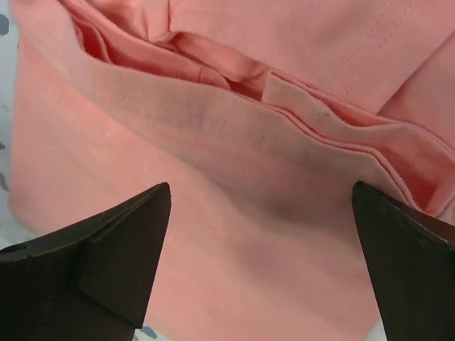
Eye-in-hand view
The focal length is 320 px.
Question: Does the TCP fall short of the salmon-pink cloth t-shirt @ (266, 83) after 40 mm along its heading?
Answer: No

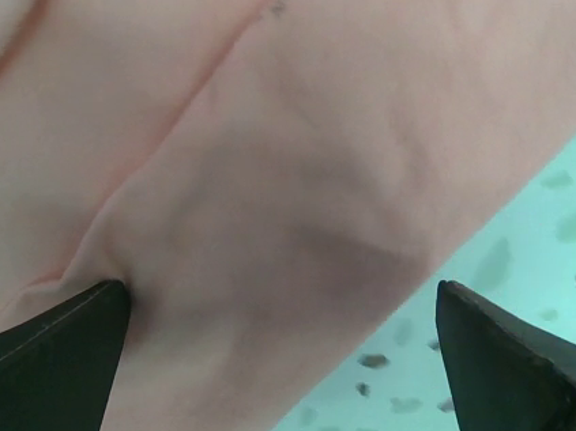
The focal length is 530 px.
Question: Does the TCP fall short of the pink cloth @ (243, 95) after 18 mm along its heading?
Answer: Yes

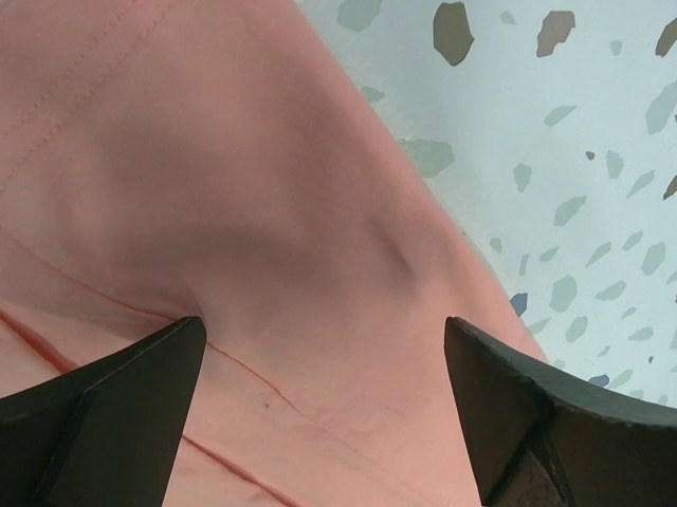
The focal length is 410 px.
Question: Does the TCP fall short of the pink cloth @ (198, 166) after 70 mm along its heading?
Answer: No

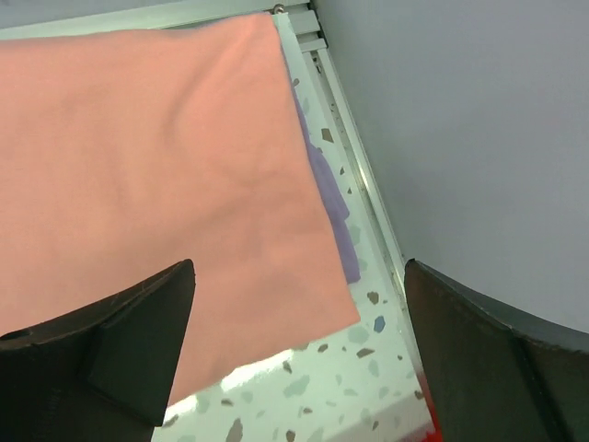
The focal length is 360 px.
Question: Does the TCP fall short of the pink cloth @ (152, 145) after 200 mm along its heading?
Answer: No

